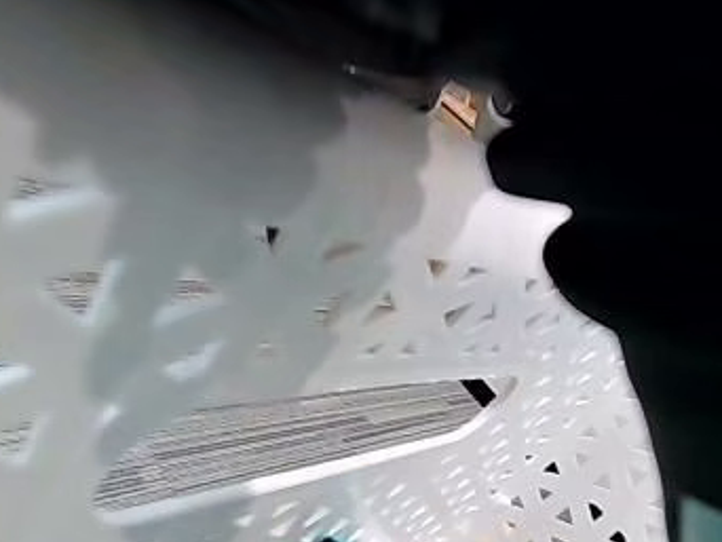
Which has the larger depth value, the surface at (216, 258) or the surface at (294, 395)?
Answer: Given the surface at (216, 258) and the surface at (294, 395), the farther one from the lens is the surface at (294, 395).
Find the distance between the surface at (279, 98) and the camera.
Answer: Looking through the camera, the surface at (279, 98) is about 6.7 centimetres away.
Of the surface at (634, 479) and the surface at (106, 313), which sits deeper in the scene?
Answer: Between the surface at (634, 479) and the surface at (106, 313), the greater distance from the camera belongs to the surface at (634, 479).
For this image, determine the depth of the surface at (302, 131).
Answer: The camera's distance to the surface at (302, 131) comes out to 7.1 centimetres.
